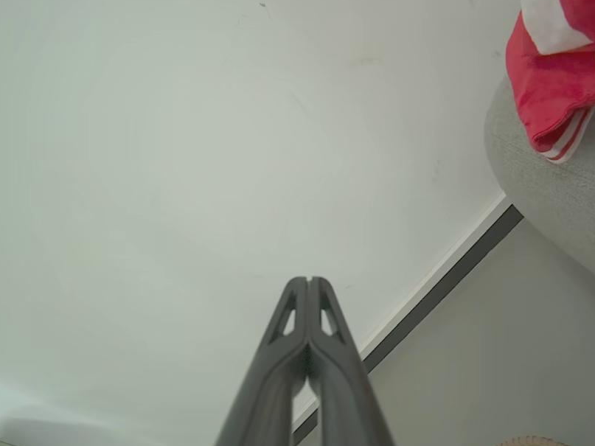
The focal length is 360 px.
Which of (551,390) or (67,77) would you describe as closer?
(551,390)

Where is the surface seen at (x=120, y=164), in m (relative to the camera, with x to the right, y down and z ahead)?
(-0.304, -0.099, 0.642)

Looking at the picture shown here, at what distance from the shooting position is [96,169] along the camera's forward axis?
0.646 m

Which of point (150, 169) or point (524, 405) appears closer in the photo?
point (524, 405)

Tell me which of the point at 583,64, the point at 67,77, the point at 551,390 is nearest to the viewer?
the point at 583,64

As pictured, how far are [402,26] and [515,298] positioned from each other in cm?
48.7

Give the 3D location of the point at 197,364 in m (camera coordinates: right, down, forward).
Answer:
(-0.239, 0.336, 0.830)

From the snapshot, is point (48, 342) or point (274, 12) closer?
point (274, 12)

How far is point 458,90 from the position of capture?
0.597m

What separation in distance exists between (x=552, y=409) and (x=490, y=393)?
106 millimetres

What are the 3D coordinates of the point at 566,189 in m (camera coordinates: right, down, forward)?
(0.203, -0.026, 0.266)

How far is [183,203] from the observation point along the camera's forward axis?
2.201 ft

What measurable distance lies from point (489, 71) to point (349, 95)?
22.5cm

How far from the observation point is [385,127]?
61.9 centimetres

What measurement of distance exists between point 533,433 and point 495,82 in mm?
540

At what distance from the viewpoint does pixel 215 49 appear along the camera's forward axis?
573 mm

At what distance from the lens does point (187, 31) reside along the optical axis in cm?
56.4

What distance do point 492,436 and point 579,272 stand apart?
293 mm

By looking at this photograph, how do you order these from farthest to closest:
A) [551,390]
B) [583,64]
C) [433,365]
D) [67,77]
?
[433,365] > [67,77] > [551,390] > [583,64]

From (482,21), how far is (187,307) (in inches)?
28.83

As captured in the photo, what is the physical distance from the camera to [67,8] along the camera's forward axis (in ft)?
1.804

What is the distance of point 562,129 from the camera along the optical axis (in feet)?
0.782

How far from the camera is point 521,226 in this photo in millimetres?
680
